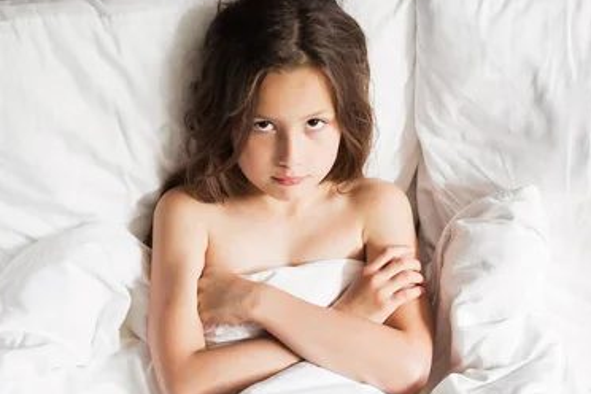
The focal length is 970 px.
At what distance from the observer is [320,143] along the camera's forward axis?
1.23m

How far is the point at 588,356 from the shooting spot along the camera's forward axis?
1295mm

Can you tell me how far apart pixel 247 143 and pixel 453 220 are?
0.98 ft

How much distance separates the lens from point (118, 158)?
1.29 m

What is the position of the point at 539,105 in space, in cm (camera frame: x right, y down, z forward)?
(32, -12, 126)

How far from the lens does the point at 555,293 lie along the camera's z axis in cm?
129

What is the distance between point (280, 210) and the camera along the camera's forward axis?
1.33 m

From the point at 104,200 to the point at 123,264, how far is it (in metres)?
0.10

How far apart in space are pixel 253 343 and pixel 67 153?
13.8 inches

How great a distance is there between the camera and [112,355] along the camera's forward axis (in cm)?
125

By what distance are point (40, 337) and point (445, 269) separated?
51 cm

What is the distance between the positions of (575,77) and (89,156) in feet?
2.10

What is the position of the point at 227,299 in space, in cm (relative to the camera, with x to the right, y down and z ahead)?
(-8, 13, 122)

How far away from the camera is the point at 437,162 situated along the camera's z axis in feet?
4.39

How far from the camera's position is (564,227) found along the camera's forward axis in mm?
1279

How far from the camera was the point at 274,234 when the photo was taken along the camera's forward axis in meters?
1.31

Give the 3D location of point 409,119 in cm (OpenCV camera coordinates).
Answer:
(16, -11, 137)

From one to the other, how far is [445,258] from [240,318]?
28 cm
